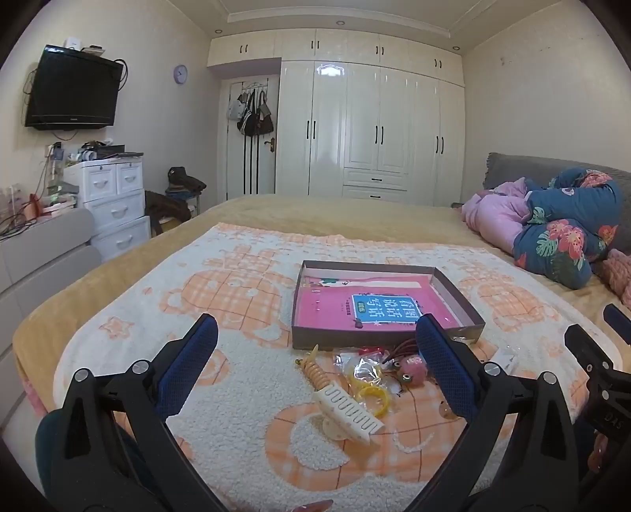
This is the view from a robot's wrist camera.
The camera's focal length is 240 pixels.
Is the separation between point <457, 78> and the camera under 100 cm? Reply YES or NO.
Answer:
NO
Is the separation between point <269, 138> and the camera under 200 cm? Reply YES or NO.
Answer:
NO
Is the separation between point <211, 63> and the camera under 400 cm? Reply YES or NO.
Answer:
YES
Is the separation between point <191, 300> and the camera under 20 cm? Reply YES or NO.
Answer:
NO
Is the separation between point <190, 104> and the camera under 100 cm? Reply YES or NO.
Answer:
NO
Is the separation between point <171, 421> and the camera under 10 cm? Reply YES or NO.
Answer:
NO
